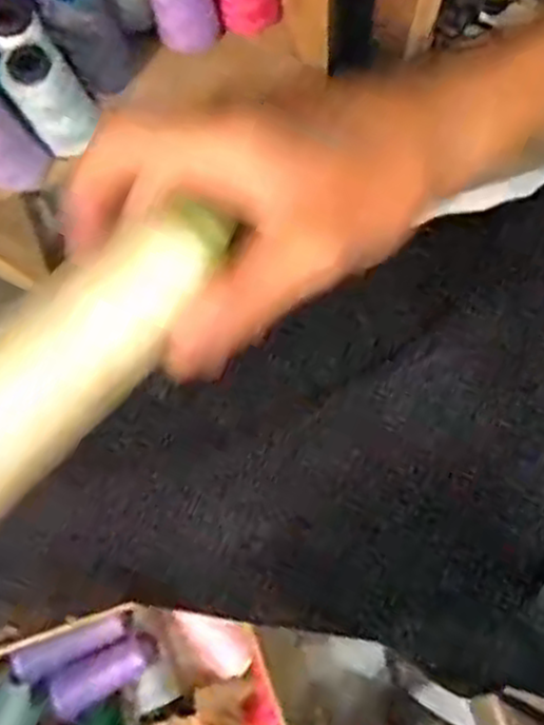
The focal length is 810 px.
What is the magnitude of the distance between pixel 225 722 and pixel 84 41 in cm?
63.6

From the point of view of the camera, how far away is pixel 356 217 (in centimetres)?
25.2

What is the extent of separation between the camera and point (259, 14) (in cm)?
61.9

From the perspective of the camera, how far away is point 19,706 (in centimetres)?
90.0

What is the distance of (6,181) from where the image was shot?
630 millimetres

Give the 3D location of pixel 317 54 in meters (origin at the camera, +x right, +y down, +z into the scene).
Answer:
(0.037, -0.251, 0.630)

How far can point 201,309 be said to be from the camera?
0.845ft

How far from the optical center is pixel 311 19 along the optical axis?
1.961ft

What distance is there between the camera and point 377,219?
0.825 ft

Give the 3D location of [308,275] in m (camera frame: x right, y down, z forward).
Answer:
(0.012, -0.029, 0.257)

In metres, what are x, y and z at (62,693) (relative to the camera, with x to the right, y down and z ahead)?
(-0.197, 0.309, 0.841)

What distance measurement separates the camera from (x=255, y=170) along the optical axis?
25.6cm

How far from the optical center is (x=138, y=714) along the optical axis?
0.86 meters
